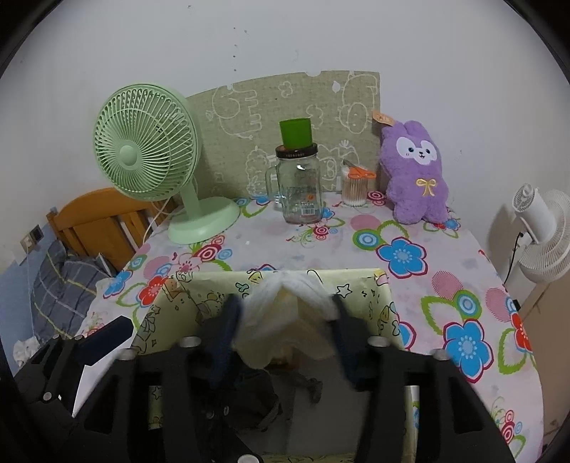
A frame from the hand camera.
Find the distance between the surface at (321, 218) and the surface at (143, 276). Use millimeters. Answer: 355 mm
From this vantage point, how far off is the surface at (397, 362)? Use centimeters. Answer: 6.4 cm
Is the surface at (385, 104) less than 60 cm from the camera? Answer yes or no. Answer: yes
